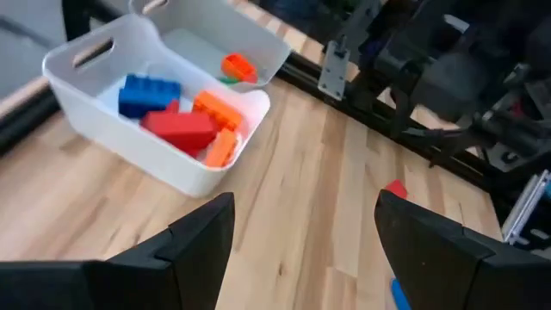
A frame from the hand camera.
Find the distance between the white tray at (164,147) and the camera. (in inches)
Roughly 10 inches from the viewpoint.
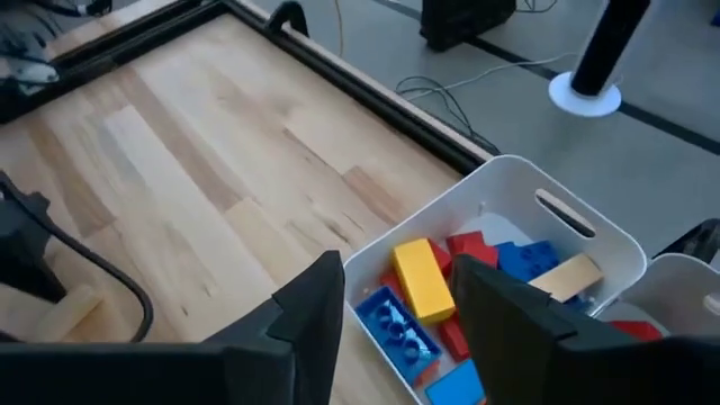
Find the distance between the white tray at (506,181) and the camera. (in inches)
Roughly 13 inches from the viewpoint.
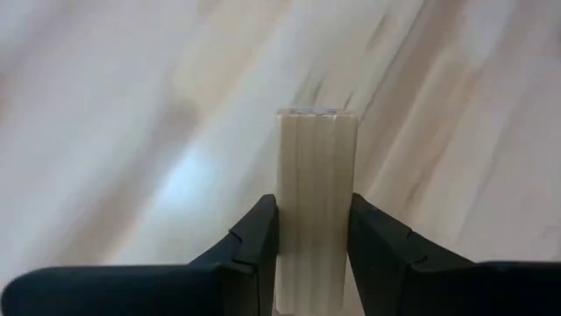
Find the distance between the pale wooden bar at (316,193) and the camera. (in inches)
Roughly 4 inches from the viewpoint.
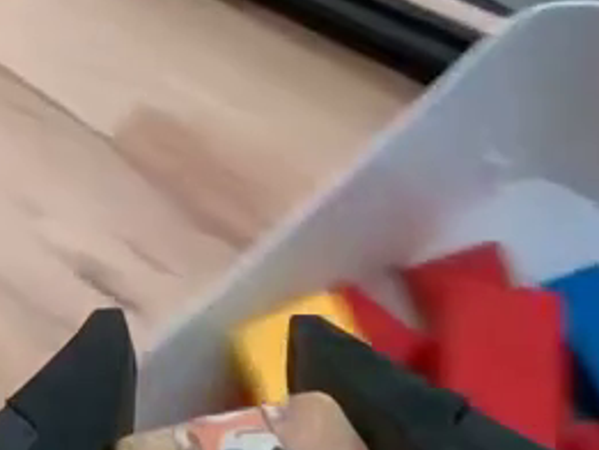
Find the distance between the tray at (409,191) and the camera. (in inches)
Roughly 9 inches from the viewpoint.
